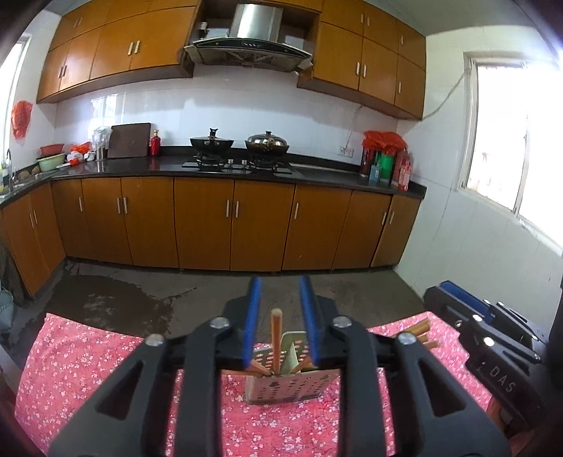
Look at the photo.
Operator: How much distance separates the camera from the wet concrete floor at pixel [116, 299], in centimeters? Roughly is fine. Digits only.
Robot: 108
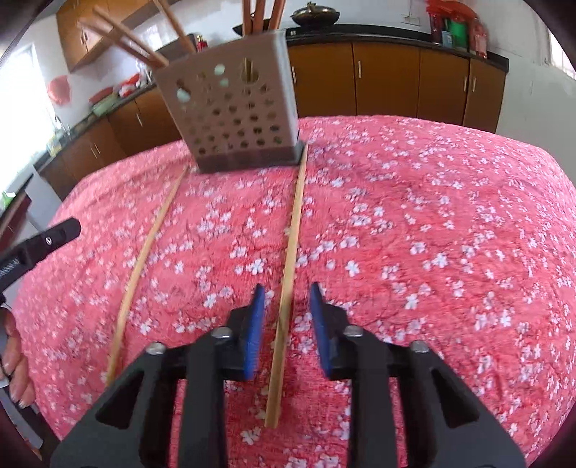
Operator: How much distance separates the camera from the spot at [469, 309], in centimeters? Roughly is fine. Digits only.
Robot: 10
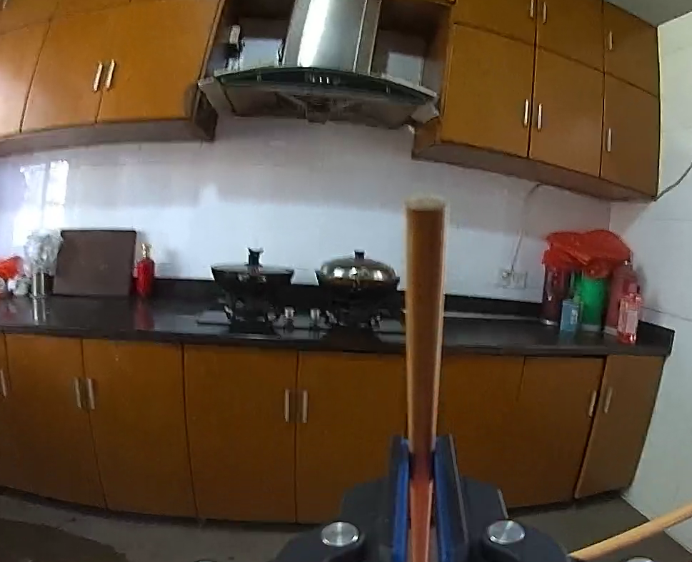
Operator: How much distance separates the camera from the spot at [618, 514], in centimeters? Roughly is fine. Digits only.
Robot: 148
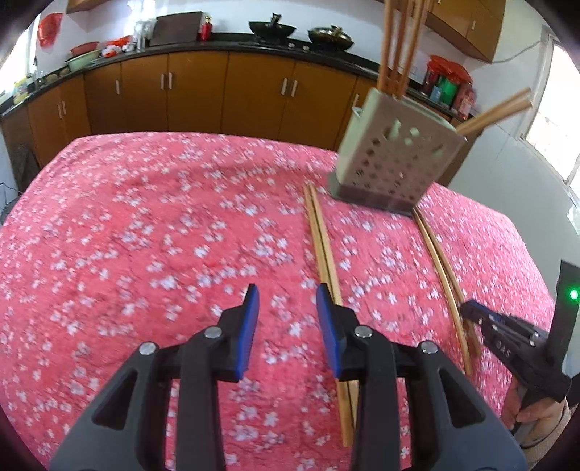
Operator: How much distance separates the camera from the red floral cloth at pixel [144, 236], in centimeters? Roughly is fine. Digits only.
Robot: 17
